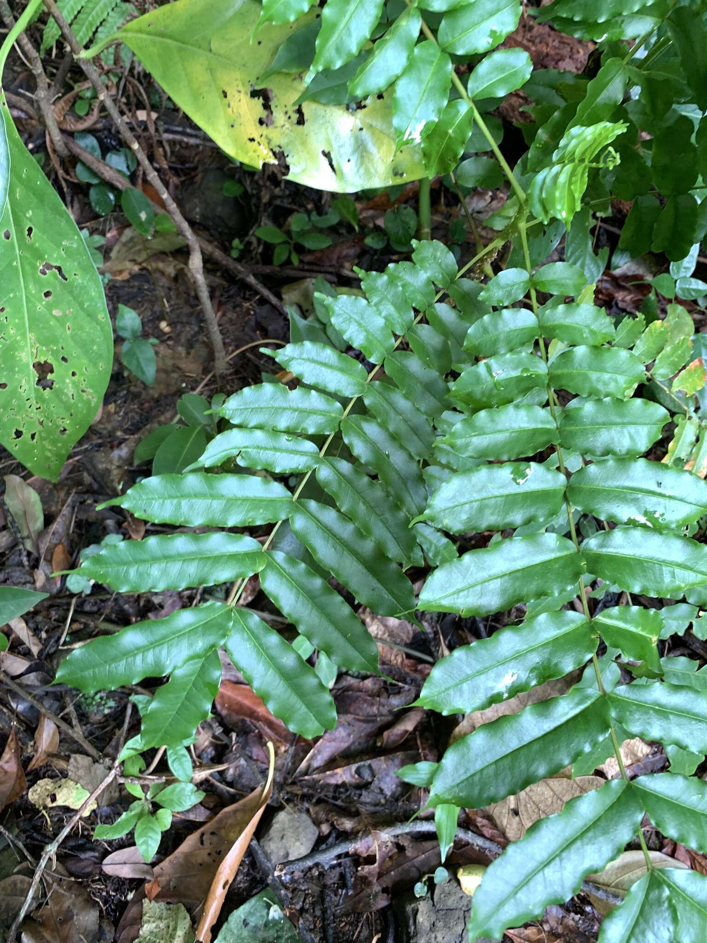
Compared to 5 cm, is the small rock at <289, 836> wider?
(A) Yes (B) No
(B)
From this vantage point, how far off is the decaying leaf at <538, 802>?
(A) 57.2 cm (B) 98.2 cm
(A)
